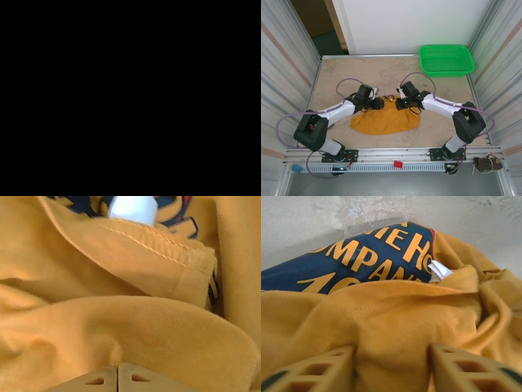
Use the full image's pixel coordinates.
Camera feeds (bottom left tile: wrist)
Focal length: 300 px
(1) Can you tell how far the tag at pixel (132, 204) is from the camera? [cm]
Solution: Close to 12 centimetres.
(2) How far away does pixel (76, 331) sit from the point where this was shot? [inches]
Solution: 4 inches from the camera.
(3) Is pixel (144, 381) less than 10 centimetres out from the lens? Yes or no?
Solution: Yes
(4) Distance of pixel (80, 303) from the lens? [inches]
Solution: I'd say 4 inches.
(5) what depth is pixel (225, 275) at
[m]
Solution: Depth: 0.13 metres.
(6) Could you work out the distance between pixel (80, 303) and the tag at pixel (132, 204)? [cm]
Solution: Estimated: 5 centimetres.
